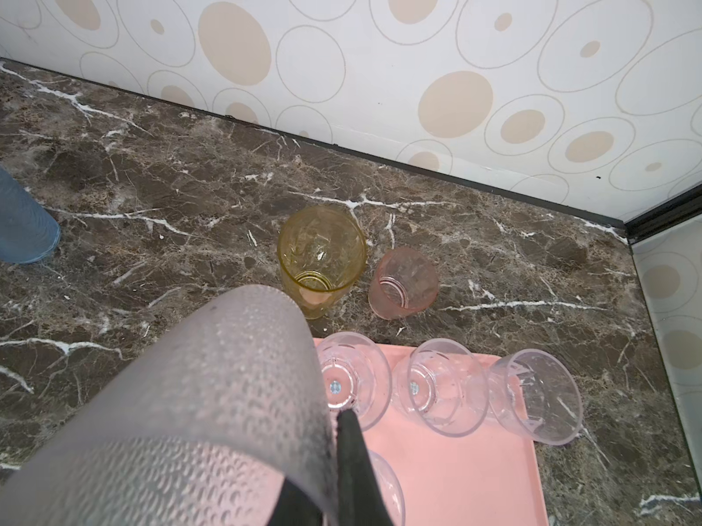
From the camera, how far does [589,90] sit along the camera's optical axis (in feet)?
1.369

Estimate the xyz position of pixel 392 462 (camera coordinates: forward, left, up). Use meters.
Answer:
(0.339, -0.045, -0.210)

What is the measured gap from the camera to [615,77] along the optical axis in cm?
40.0

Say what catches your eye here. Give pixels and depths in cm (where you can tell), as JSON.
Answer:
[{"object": "marble table", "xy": [138, 182], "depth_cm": 40.4}, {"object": "amber glass", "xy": [320, 254]}]

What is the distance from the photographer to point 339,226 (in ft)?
0.968

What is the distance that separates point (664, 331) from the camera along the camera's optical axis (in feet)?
1.788

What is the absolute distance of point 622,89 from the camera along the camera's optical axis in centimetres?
41.1

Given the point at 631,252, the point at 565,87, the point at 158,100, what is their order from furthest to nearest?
the point at 631,252 > the point at 158,100 > the point at 565,87

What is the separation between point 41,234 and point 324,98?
415 millimetres

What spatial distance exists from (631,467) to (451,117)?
501 mm

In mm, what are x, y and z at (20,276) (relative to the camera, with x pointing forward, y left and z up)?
(327, 398, -15)

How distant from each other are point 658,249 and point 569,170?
231 mm

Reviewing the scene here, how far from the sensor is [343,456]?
0.073 meters

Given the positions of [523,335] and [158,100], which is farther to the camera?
[158,100]

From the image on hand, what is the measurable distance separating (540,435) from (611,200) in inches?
18.72

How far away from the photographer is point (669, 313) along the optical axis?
54.3cm

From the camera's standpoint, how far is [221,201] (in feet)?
1.382

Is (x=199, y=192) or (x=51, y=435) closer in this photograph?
(x=51, y=435)
